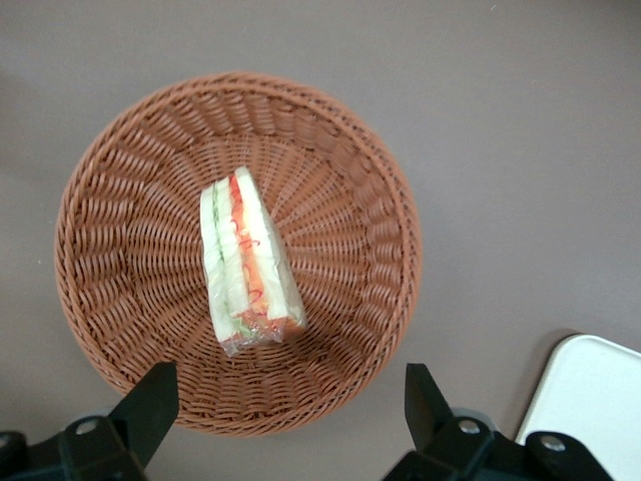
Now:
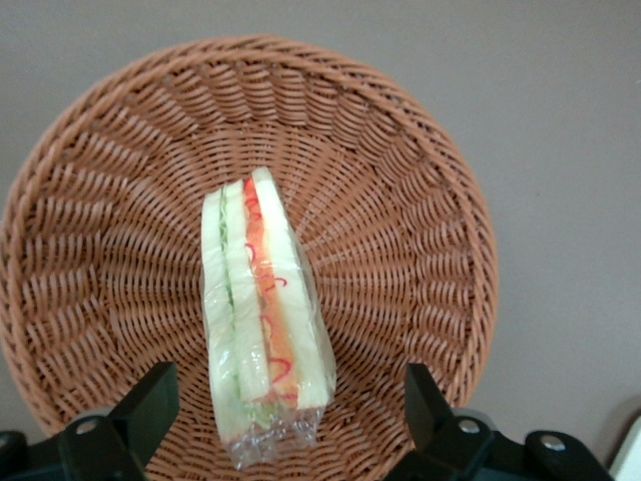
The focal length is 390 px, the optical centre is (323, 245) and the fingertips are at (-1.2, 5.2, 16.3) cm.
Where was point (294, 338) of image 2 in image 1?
[264, 276]
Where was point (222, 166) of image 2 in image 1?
[214, 168]
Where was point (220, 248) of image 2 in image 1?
[214, 224]
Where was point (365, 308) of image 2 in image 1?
[328, 269]
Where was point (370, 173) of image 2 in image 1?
[325, 166]
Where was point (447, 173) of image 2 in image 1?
[376, 162]
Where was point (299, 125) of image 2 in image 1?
[270, 134]
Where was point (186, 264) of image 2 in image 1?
[191, 243]
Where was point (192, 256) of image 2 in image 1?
[195, 237]
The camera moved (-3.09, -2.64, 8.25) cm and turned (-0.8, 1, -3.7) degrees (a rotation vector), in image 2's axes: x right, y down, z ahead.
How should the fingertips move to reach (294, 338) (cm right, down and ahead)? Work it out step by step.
In image 1: (264, 276)
Lens distortion: small
Without the rotation = (264, 276) rotated by (0.8, -1, 3.7) degrees = (255, 267)
Parallax in y = 267 − 338 = -71 px
Pixels from centre = 267 − 245 = 22 px
Depth = (focal length × move down − pixels from centre × move ahead) ÷ parallax = (390 × (-2.64) − 22 × 8.25) ÷ (-71) = (-1029.6 − 181.5) ÷ (-71) = -1211.1 ÷ (-71) = 17.1 cm
Right of the camera = (x − centre x) × depth ÷ focal length = (294 − 323) × 17.1 ÷ 390 = -1.3 cm
Down from the camera = (y − centre y) × depth ÷ focal length = (338 − 245) × 17.1 ÷ 390 = 4.1 cm
Offset = (right, down, depth) − fingertips = (-1.3, 4.1, 17.1) − (-1.2, 5.2, 16.3) = (-0.1, -1.1, 0.8) cm
Would the fingertips close on that exact spot? maybe
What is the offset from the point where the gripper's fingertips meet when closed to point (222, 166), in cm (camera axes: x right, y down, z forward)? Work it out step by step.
In image 1: (214, 168)
Lens distortion: small
Without the rotation = (214, 168) rotated by (0.8, -1, 3.7) degrees = (212, 155)
Parallax in y = 155 − 166 = -11 px
Pixels from centre = 155 − 245 = -90 px
Depth = (focal length × move down − pixels from centre × move ahead) ÷ parallax = (390 × (-2.64) − (-90) × 8.25) ÷ (-11) = (-1029.6 − (-742.5)) ÷ (-11) = -287.1 ÷ (-11) = 26.1 cm
Right of the camera = (x − centre x) × depth ÷ focal length = (222 − 323) × 26.1 ÷ 390 = -6.8 cm
Down from the camera = (y − centre y) × depth ÷ focal length = (166 − 245) × 26.1 ÷ 390 = -5.3 cm
Offset = (right, down, depth) − fingertips = (-6.8, -5.3, 26.1) − (-1.2, 5.2, 16.3) = (-5.6, -10.5, 9.8) cm
Would the fingertips close on that exact spot? no
